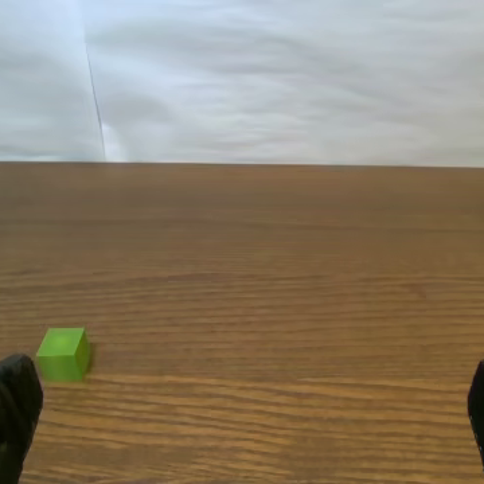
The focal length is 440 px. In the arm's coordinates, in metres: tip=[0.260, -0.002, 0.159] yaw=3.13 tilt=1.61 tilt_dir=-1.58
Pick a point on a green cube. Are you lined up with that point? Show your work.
Green cube: at (65, 352)
Going straight down, the gripper lands: below the picture
Gap right in the picture ~ -0.138 m
Gap up in the picture ~ 0.135 m
Picture right, in the arm's axes = (cos(yaw), sin(yaw)) = (cos(3.13), sin(3.13)) = (-1.000, 0.012)
Picture up, in the arm's axes = (-sin(yaw), cos(yaw)) = (-0.012, -1.000)
Move = gap right * picture right + gap up * picture up = -0.138 * (-1.000, 0.012) + 0.135 * (-0.012, -1.000) = (0.136, -0.137) m
Target = tip + move = (0.260, -0.002) + (0.136, -0.137) = (0.396, -0.139) m
Distance to move = sqrt(0.136**2 + (-0.137)**2) = 0.193 m
Lined up (within 0.02 m)? 0.193 >= 0.02, so no
